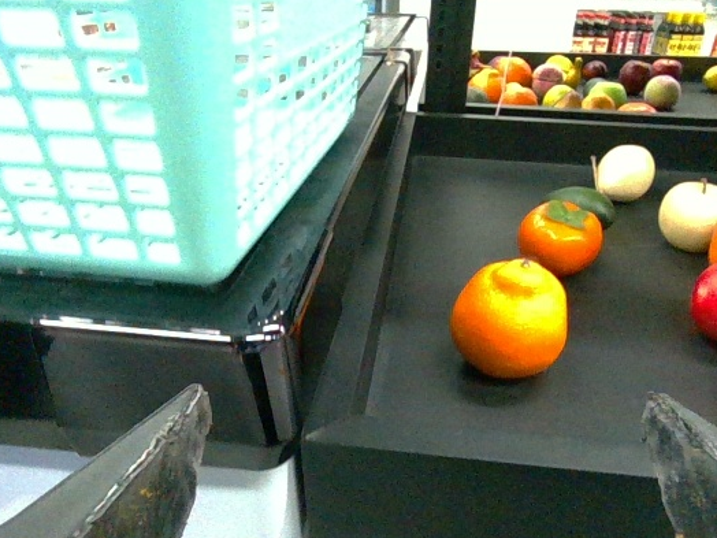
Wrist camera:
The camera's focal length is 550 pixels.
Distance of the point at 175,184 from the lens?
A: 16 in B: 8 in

B

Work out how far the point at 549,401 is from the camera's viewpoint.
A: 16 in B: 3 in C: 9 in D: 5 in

A

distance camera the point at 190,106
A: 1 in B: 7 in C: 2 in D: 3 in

B

